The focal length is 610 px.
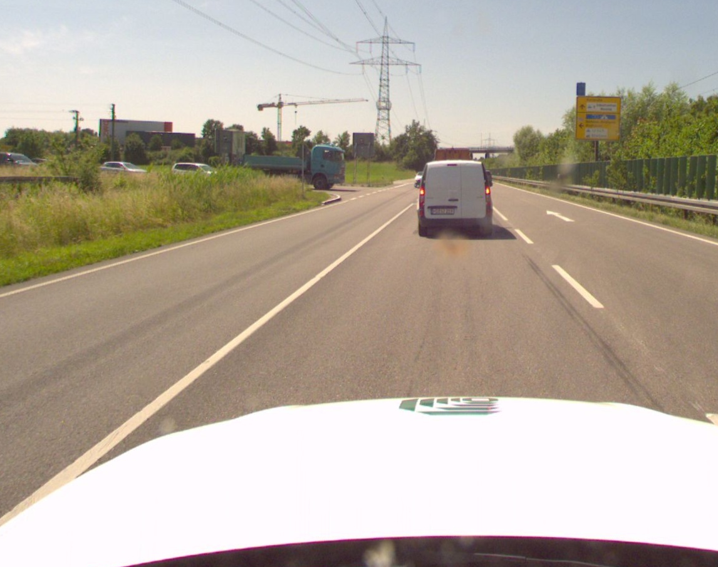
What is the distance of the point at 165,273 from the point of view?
9947mm

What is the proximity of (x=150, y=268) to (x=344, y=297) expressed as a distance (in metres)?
4.36

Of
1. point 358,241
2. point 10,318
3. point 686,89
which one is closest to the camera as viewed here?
point 10,318

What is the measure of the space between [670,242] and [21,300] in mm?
11288

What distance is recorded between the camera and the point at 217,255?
11.9 metres

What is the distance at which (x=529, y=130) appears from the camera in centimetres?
7488

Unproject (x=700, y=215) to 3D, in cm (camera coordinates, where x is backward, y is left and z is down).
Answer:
(-1608, -970, -179)

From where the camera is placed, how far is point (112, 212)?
16958 millimetres

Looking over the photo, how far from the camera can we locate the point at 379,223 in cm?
1807

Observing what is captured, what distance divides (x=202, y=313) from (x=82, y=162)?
31.2 m

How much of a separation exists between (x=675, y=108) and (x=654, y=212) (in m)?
15.7

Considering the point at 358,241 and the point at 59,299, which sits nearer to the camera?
the point at 59,299

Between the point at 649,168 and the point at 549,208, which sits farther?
the point at 549,208

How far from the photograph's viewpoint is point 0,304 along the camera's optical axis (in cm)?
808

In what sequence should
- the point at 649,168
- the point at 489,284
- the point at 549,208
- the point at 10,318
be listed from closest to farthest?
the point at 10,318, the point at 489,284, the point at 649,168, the point at 549,208

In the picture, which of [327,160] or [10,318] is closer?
[10,318]

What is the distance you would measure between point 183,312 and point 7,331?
161 cm

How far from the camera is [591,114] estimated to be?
32201mm

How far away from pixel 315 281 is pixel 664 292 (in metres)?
4.59

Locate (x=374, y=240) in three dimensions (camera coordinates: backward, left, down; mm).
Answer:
(-13450, -388, -941)

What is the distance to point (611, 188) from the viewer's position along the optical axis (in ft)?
79.8

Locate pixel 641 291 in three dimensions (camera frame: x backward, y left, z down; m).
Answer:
(-7.25, -3.50, 0.11)

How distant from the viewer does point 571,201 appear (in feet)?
90.9
